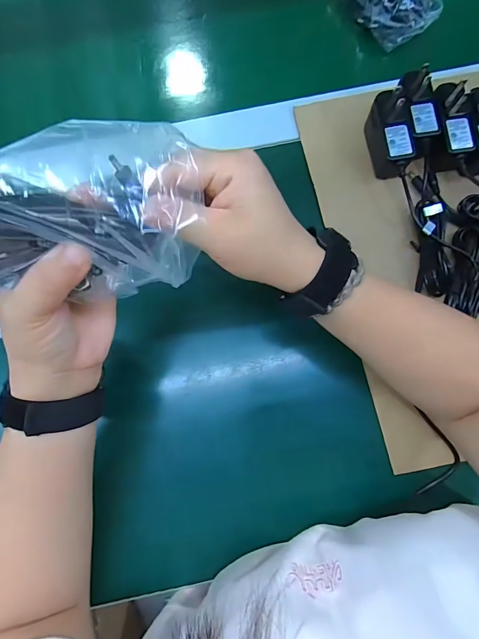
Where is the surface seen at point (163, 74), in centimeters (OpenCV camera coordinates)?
(-9.4, -30.3, 42.9)

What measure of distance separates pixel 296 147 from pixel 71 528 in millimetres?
413

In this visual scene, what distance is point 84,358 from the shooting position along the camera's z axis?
0.733 feet

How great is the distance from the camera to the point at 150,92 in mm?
425

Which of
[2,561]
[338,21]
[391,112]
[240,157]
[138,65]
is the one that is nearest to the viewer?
[240,157]

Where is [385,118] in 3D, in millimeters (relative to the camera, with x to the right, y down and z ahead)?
(140, -193, 332)

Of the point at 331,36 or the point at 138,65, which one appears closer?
the point at 138,65

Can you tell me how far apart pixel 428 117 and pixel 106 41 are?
1.206 ft

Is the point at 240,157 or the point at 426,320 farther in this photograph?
the point at 426,320

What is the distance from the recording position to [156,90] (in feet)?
1.40

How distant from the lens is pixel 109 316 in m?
0.24

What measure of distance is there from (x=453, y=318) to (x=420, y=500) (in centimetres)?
16.1

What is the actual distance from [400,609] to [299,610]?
0.179ft

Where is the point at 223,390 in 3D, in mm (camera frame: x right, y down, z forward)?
(-15, 68, 332)

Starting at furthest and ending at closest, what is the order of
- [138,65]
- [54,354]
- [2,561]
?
1. [138,65]
2. [2,561]
3. [54,354]

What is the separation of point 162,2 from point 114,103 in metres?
0.21

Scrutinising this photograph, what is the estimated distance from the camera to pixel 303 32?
50.1 centimetres

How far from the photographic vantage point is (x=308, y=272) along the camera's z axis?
213 mm

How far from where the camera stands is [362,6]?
411 mm

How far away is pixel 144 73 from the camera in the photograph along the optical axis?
1.379 feet

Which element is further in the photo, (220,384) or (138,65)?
(138,65)

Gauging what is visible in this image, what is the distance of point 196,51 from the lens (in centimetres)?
44.8

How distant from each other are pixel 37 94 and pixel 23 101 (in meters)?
0.02
